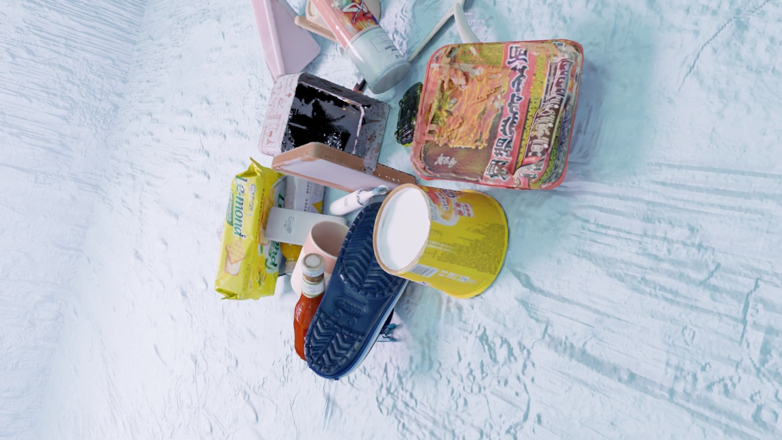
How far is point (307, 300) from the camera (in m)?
0.878
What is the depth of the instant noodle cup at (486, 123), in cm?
70.1
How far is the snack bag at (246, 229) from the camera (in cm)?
107.2
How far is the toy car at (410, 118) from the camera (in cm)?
89.9
